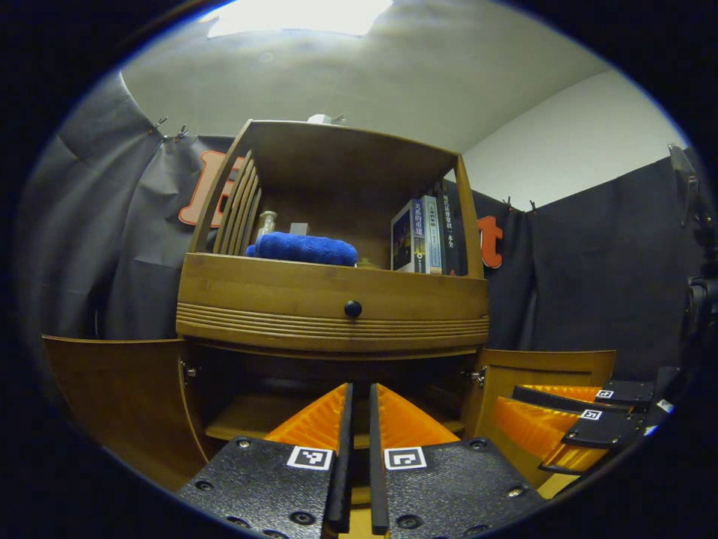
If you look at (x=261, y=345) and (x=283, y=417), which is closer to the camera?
(x=261, y=345)

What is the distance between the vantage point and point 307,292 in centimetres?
34.1

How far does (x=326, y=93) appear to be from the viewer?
4.411 ft

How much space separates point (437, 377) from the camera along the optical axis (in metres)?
0.52

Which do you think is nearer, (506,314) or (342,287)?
(342,287)

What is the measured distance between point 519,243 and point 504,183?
67.3cm

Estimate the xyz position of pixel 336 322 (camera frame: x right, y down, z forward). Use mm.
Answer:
(-32, 87, 339)

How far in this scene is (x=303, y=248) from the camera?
39.3 centimetres

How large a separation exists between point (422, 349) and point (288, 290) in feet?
0.78

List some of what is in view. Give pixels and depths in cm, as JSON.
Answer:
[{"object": "wooden shoe cabinet", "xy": [333, 318], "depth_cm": 33.9}, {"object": "blue towel", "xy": [303, 248], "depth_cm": 39.3}]

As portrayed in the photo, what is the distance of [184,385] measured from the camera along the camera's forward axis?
259mm

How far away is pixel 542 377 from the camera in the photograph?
0.23 metres

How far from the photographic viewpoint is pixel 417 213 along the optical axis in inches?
23.31

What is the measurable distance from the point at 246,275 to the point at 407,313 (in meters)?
0.25

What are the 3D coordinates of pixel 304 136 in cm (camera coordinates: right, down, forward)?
(-15.3, -41.2, 55.1)

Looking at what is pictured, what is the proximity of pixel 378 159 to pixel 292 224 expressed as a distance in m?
0.34

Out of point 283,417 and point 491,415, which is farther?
point 283,417

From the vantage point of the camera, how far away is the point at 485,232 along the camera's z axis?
3.059ft
